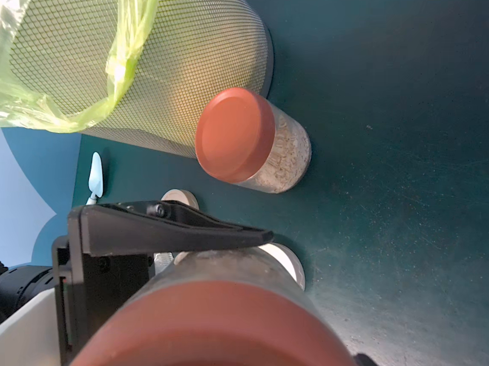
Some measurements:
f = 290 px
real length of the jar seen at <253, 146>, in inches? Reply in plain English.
4.9 inches end to end.
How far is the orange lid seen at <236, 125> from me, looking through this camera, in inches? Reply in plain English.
Somewhere near 10.3 inches.
